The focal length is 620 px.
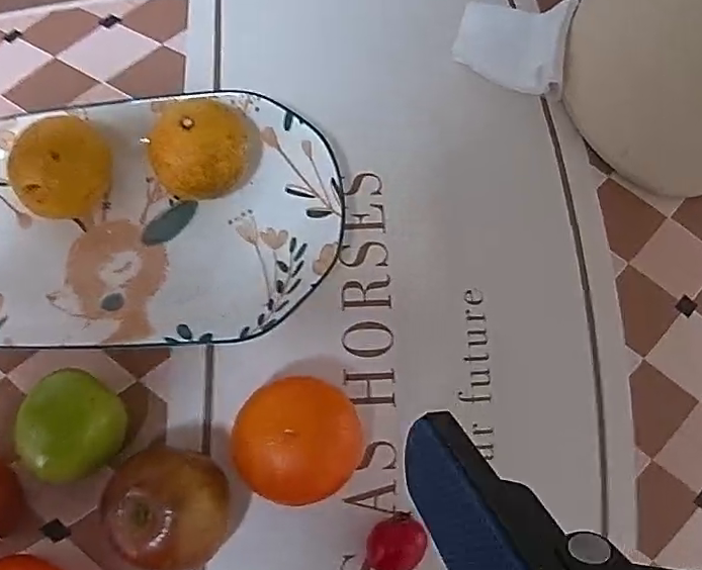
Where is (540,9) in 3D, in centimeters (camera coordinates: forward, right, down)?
(43.3, 15.6, -20.2)

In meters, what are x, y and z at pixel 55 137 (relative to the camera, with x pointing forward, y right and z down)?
(0.302, -0.157, -0.080)

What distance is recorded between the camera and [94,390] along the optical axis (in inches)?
11.27

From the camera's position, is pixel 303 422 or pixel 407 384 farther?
pixel 407 384

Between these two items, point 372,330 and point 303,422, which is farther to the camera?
point 372,330

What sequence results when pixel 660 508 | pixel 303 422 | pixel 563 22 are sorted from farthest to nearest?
1. pixel 563 22
2. pixel 660 508
3. pixel 303 422

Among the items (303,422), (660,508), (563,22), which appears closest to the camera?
(303,422)

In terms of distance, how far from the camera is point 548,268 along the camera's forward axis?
0.366m

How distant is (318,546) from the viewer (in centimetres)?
30.9

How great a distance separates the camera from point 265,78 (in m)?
0.400

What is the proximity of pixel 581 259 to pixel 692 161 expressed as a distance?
0.322ft

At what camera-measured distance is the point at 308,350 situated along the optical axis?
343 millimetres

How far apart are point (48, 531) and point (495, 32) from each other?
1.402 ft

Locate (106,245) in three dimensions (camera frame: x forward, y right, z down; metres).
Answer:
(0.347, -0.143, -0.023)

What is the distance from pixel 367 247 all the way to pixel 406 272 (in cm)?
2.7

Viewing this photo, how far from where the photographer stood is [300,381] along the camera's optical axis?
0.299m

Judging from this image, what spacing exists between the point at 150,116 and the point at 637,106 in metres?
0.300

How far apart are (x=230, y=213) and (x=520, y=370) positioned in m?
0.190

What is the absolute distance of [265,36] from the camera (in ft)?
1.350

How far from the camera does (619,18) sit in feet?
1.032

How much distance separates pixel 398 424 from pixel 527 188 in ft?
0.544

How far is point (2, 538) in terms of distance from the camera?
0.891ft

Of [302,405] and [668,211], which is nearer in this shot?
[302,405]
